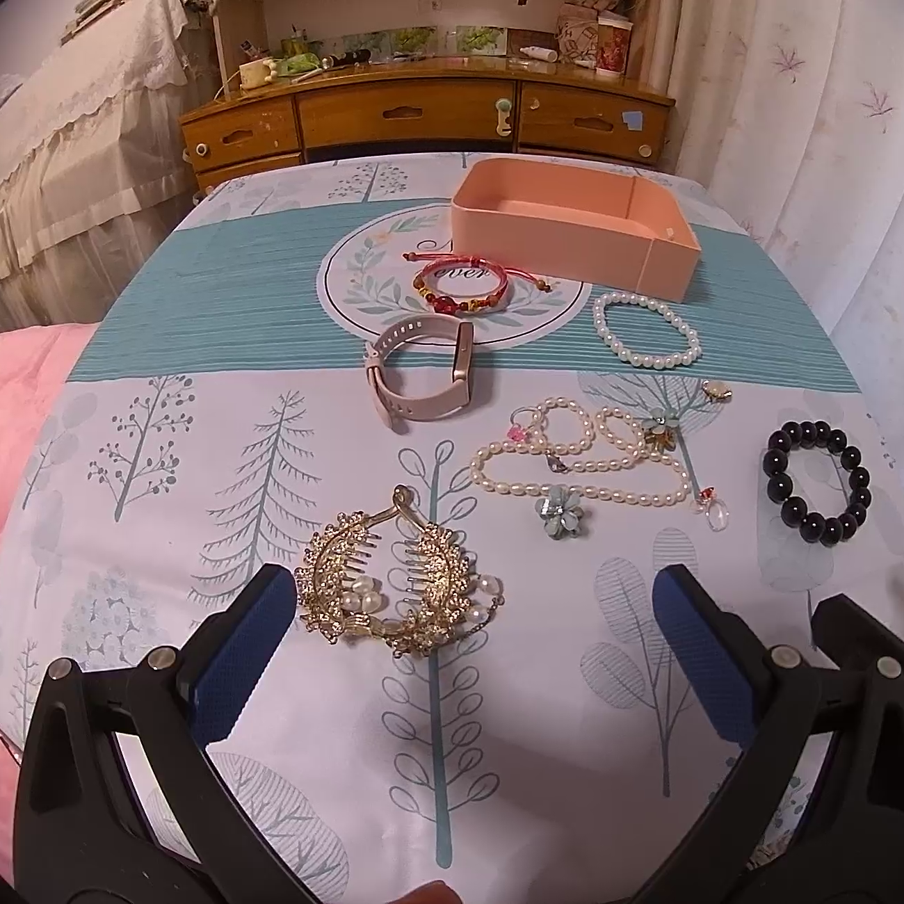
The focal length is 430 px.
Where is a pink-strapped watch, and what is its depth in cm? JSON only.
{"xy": [450, 400], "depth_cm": 20.8}
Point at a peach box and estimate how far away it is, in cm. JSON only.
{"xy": [624, 221], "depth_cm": 35.0}
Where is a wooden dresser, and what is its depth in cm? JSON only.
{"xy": [453, 101], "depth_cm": 70.9}
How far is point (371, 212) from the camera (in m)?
0.348
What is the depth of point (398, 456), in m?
0.203
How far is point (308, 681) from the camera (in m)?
0.143
